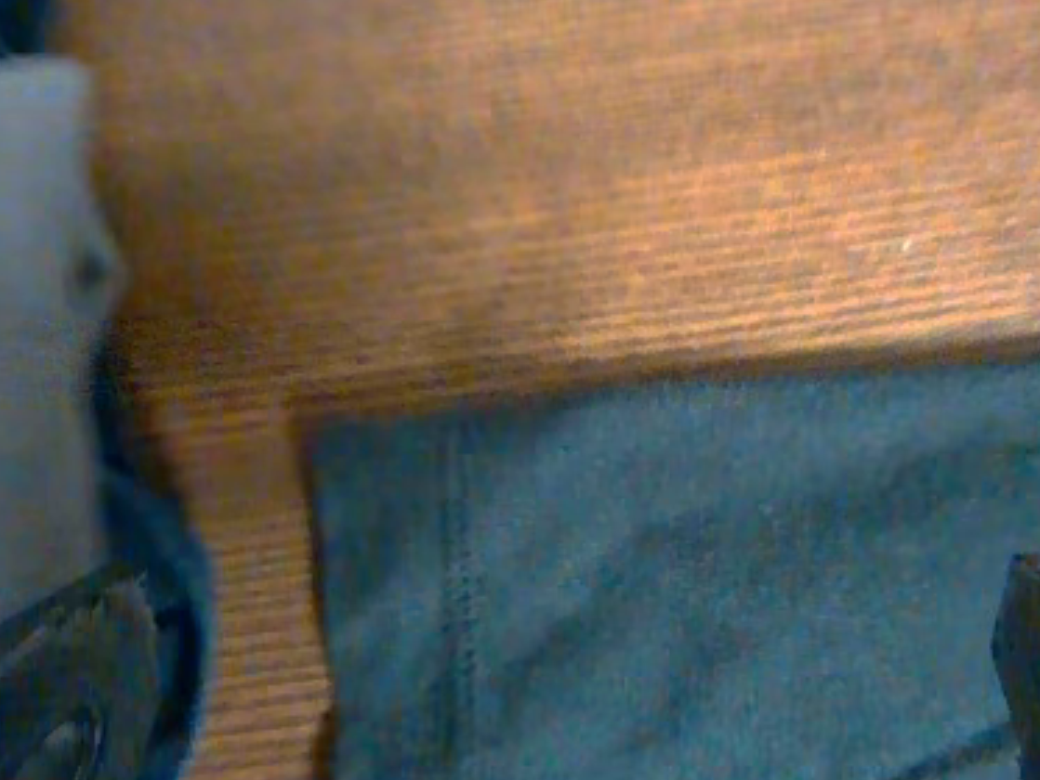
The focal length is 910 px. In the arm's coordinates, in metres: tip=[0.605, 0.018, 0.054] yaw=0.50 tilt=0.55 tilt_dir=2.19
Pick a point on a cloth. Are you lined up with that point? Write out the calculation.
Cloth: at (664, 575)
Going straight down, the gripper lands at: (600, 520)
Gap right in the image ≈ 0.011 m
Gap up in the image ≈ -0.008 m
Image right, in the arm's axes = (cos(yaw), sin(yaw)) = (cos(0.50), sin(0.50)) = (0.878, 0.479)
Image up, in the arm's axes = (-sin(yaw), cos(yaw)) = (-0.479, 0.878)
Move = gap right · image right + gap up · image up = 0.011 · (0.878, 0.479) + (-0.008) · (-0.479, 0.878) = (0.013, -0.002) m
New position = tip + move = (0.605, 0.018) + (0.013, -0.002) = (0.618, 0.016) m
Length of the move = √(0.013² + (-0.002)²) = 0.013 m
Lined up (within 0.02 m)? 0.013 < 0.02, so yes
